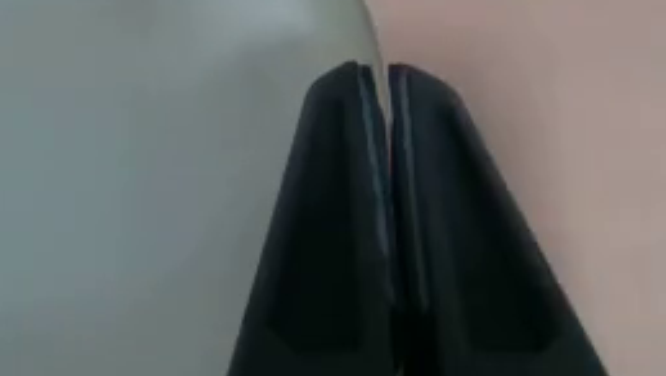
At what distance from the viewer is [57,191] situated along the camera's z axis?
17.2 centimetres

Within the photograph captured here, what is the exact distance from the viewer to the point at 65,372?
0.545ft

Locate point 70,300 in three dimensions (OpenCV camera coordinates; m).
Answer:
(-0.052, 0.022, 0.169)

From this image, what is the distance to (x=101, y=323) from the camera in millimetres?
167

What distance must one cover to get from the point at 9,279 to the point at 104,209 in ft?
0.08

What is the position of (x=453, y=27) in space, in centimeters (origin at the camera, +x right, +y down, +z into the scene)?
(2.8, -3.8, 19.7)

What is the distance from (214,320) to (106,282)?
2.4 centimetres

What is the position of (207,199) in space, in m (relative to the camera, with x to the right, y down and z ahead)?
(-0.025, 0.002, 0.165)

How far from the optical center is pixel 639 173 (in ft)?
0.61

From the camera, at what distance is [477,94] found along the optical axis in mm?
192

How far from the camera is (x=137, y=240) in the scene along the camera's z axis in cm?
16.8

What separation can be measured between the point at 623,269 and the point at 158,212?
97 mm

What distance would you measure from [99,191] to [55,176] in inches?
0.40

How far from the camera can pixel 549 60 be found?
194mm

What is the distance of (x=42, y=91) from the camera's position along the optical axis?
17.3cm

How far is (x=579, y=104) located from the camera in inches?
7.49
